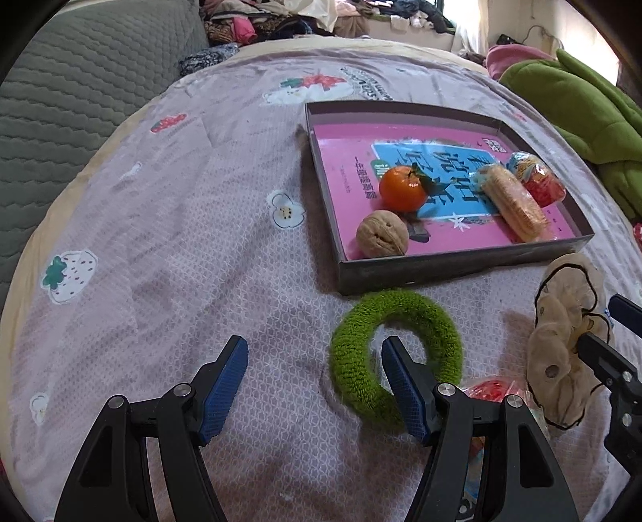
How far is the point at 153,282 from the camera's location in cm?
15.2

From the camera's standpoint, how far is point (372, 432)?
0.11m

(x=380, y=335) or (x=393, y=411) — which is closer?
(x=393, y=411)

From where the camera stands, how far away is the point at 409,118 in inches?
10.03

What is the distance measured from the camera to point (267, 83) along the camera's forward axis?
0.35 m

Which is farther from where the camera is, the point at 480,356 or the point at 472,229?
the point at 472,229

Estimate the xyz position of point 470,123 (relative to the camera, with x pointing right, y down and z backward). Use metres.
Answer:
(0.219, -0.217, -0.254)

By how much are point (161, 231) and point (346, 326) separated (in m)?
0.17

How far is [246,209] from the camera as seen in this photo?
184mm

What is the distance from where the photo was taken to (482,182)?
188mm

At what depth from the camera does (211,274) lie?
152 millimetres

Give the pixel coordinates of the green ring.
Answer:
(352, 355)

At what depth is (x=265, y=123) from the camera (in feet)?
0.86

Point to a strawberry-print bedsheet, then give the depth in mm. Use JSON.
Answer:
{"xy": [181, 225], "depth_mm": 178}

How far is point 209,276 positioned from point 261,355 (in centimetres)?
6.3

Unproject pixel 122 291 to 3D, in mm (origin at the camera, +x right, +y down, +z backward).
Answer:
(-152, 12, -151)

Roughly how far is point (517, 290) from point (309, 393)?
0.16 m
